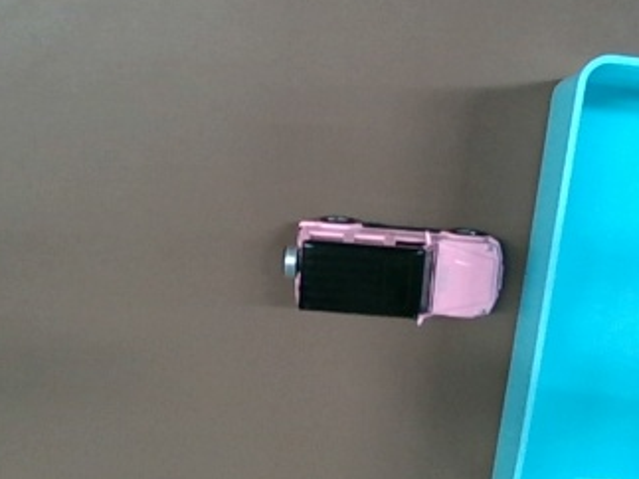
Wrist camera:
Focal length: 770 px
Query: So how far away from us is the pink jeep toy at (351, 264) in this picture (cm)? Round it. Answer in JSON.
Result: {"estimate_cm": 45}
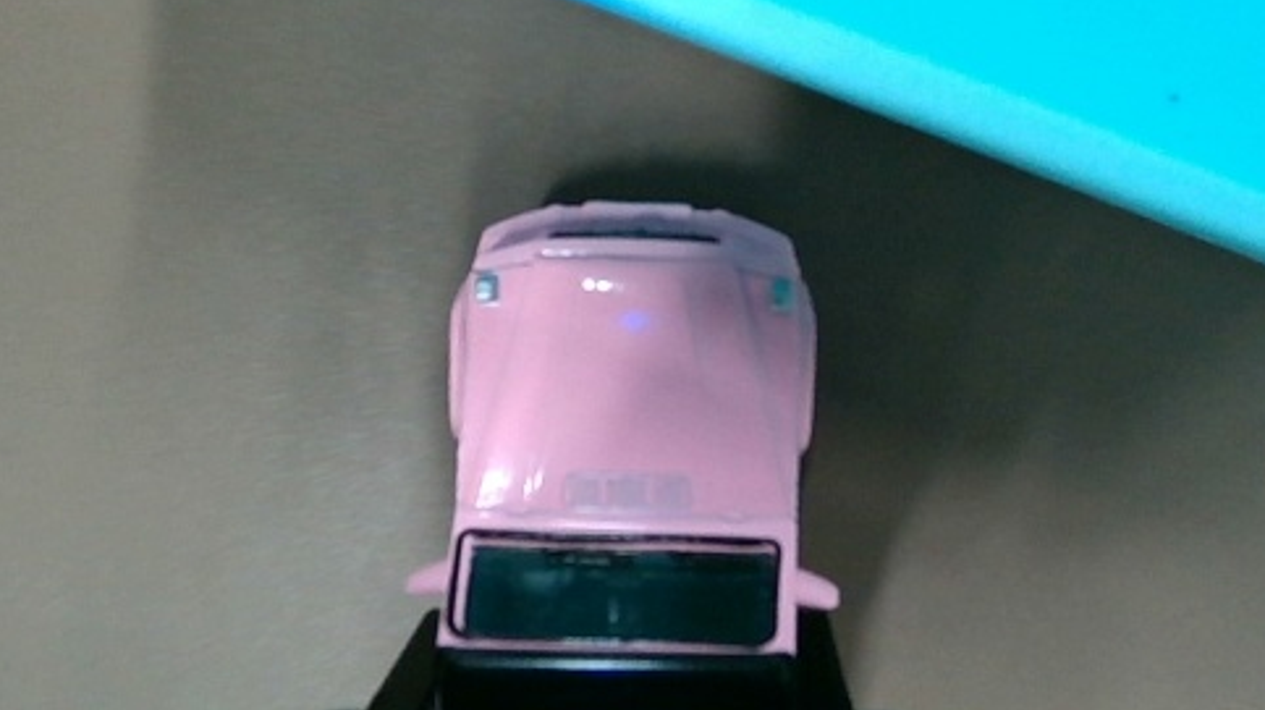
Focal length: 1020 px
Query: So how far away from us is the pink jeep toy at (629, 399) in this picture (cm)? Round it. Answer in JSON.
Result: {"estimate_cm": 14}
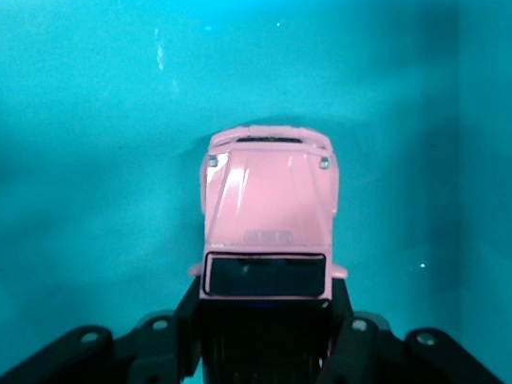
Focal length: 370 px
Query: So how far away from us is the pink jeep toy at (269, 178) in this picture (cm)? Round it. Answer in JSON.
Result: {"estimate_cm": 14}
